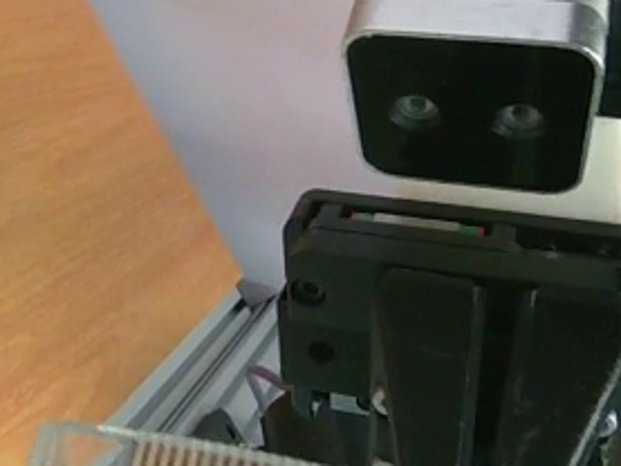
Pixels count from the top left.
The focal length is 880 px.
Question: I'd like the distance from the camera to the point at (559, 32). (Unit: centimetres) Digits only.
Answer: 13

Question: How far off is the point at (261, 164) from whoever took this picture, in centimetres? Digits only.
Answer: 75

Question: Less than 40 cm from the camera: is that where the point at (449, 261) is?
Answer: Yes

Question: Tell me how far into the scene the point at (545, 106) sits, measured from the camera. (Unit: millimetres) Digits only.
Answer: 145

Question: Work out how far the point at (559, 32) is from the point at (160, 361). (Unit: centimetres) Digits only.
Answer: 48

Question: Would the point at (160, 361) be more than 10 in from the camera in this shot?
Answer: Yes

